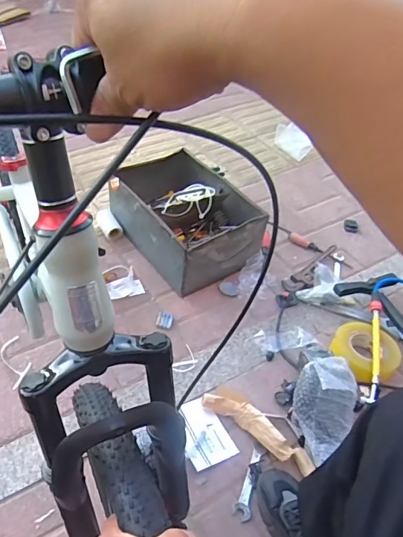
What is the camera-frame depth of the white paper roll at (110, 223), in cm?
134.5
